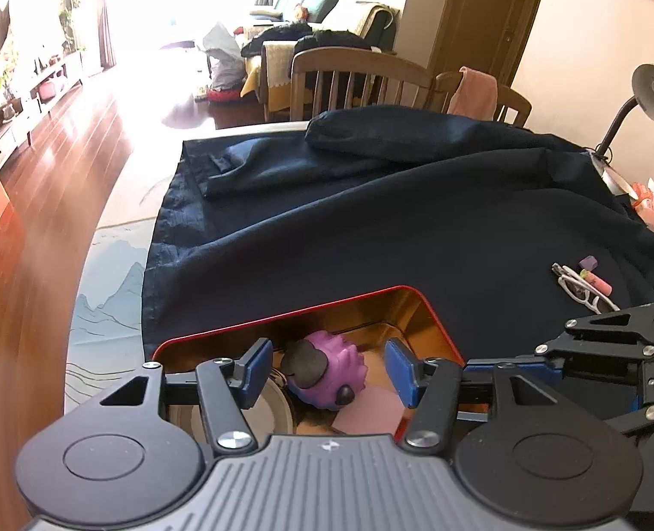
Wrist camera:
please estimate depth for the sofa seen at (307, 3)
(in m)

about 2.320 metres

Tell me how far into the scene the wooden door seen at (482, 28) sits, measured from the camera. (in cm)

about 168.4 centimetres

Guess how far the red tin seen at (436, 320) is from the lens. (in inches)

about 8.0 inches

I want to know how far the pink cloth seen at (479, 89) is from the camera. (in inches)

about 35.0 inches

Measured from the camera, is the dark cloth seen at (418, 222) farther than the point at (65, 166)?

no

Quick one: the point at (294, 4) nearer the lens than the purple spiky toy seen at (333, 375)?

no

